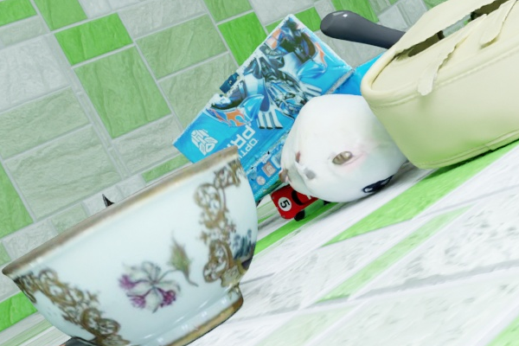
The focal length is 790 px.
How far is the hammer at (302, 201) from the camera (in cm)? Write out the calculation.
Edge pixels: (102, 197), (346, 83)
Actual size across the view ≈ 33.1 cm
Size in the image = sqrt((346 - 102)^2 + (197 - 83)^2) = 269 px
Distance from the camera = focal length * actual size / size in the image = 790 * 33.1 / 269 = 97.2 cm
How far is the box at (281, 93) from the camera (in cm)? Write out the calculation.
Edge pixels: (308, 28), (190, 162)
Actual size across the view ≈ 19.5 cm
Size in the image = sqrt((308 - 190)^2 + (162 - 28)^2) = 179 px
Distance from the camera = focal length * actual size / size in the image = 790 * 19.5 / 179 = 86.1 cm
